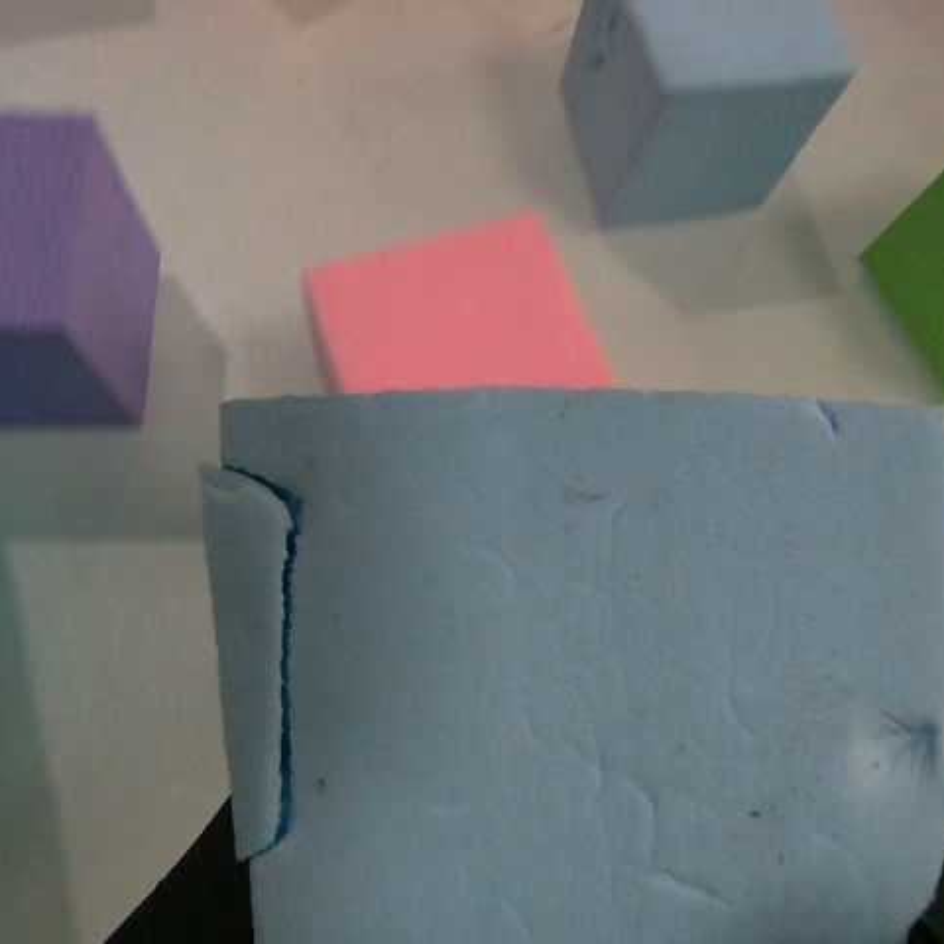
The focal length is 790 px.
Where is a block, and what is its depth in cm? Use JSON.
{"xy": [695, 97], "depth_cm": 20.7}
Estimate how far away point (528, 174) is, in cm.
26.8
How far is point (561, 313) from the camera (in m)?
0.178
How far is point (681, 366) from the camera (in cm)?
25.0
